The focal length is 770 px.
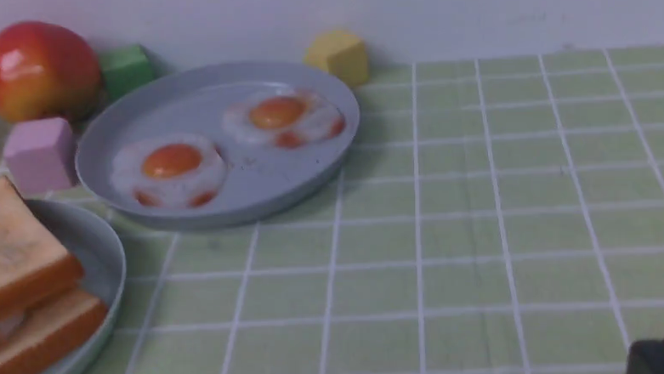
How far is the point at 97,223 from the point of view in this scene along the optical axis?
45.7cm

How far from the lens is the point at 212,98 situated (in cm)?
58.9

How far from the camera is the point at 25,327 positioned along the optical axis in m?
0.385

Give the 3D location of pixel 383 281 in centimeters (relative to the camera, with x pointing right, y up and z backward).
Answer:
(2.7, -5.1, -41.2)

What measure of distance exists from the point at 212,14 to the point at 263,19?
3.9 centimetres

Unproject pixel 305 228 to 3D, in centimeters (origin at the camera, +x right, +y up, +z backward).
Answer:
(-1.6, -2.5, -45.8)

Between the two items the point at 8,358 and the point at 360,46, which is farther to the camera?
the point at 360,46

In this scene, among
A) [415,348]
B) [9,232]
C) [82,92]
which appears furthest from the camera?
[82,92]

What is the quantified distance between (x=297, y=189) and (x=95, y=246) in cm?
12.2

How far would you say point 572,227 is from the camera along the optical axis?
1.398 ft

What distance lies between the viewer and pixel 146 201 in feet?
1.614

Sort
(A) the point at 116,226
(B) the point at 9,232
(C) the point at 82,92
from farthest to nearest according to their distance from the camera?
1. (C) the point at 82,92
2. (A) the point at 116,226
3. (B) the point at 9,232

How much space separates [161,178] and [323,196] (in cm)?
10.8

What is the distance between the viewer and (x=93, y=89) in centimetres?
57.1

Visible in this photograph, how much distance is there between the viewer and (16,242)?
404 mm

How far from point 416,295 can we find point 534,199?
104 millimetres

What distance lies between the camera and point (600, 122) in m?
0.508

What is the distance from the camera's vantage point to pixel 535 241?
1.381ft

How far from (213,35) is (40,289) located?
0.942 feet

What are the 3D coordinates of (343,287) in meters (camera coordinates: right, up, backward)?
(0.006, -0.054, -0.412)

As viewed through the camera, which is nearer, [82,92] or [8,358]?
[8,358]

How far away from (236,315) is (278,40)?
27.3 cm

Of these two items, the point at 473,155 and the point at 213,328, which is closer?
the point at 213,328
